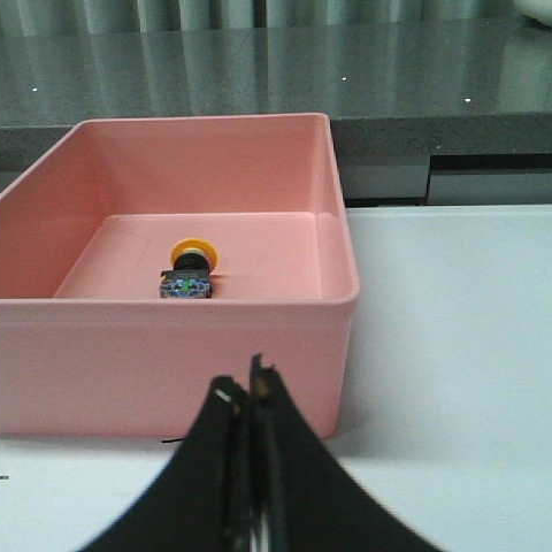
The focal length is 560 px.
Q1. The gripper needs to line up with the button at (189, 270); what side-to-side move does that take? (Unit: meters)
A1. 0.042 metres left

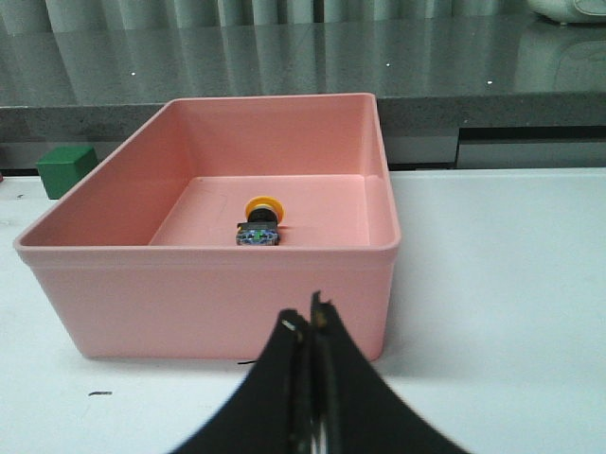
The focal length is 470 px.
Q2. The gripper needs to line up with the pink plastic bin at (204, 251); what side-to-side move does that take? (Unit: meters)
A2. 0.061 metres left

